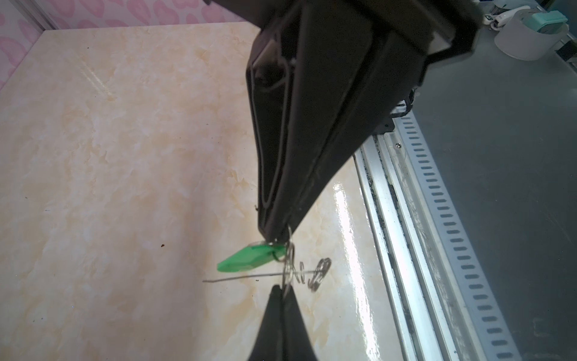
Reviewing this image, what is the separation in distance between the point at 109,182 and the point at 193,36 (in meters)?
0.379

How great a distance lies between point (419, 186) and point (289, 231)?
32.0 centimetres

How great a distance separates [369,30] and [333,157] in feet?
0.118

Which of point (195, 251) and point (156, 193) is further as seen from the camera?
point (156, 193)

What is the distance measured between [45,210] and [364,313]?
48.3 cm

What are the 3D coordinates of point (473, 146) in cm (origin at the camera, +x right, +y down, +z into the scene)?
(33.4, -5.4, 34.9)

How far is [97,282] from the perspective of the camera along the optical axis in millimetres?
268

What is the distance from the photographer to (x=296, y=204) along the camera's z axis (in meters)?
0.079

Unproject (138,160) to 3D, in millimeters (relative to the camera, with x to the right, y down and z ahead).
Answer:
(-242, -32, 346)

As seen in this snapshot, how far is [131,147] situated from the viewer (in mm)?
358

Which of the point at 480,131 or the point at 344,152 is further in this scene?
the point at 480,131

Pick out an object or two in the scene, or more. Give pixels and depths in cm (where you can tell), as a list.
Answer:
- green-tagged key (250, 257)
- rail (406, 218): 30.0 cm

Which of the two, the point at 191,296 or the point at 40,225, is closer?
the point at 191,296

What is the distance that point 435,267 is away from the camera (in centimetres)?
26.9

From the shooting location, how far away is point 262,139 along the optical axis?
9.7 cm

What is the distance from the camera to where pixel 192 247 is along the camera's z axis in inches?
11.23

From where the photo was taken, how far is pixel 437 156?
342mm

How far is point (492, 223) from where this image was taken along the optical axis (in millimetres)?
293
